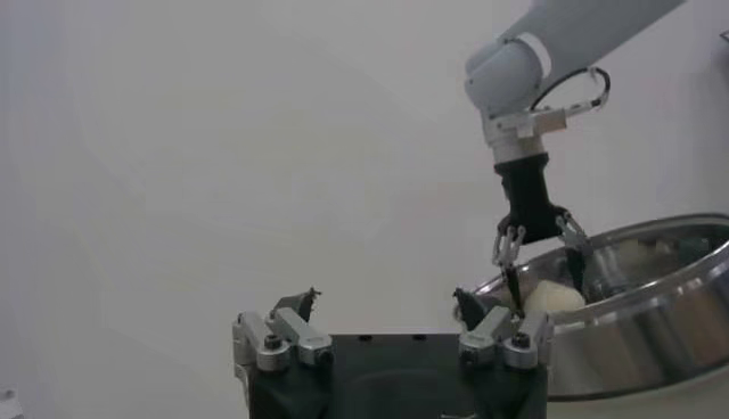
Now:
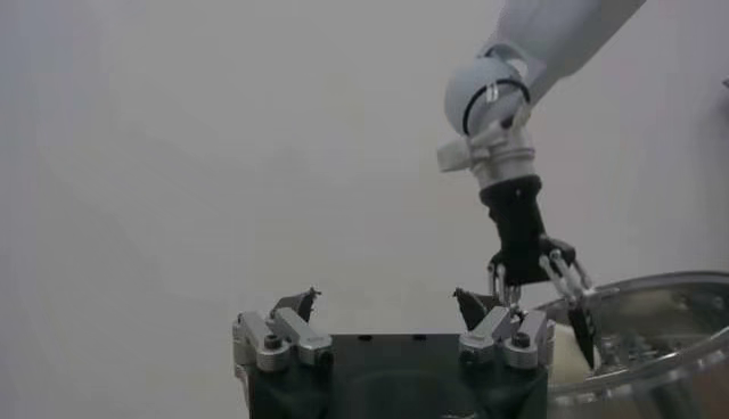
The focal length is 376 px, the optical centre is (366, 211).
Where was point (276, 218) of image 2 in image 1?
[276, 180]
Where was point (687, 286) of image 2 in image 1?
[674, 230]
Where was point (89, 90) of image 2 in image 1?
[81, 56]
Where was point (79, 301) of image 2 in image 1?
[89, 266]
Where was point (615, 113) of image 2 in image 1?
[612, 68]
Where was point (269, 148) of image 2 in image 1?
[266, 111]
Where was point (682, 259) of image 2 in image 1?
[674, 212]
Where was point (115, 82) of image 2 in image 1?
[107, 47]
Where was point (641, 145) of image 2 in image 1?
[638, 100]
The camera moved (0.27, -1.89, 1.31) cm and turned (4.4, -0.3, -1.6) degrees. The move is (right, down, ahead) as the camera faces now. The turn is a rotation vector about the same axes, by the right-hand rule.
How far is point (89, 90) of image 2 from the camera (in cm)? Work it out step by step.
Match in image 1: (81, 56)
Lens distortion: small
With the camera's turn undone = (81, 56) rotated by (-4.4, 0.3, 1.6) degrees = (96, 82)
Shift in y = 82 − 90 = -8 px, too small to triangulate
Estimated depth ≈ 63.7 cm
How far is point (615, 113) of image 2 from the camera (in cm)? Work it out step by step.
Match in image 1: (612, 68)
Lens distortion: small
With the camera's turn undone = (612, 68) rotated by (-4.4, 0.3, 1.6) degrees = (612, 106)
Shift in y = 106 − 113 = -7 px, too small to triangulate
Estimated depth ≈ 83.5 cm
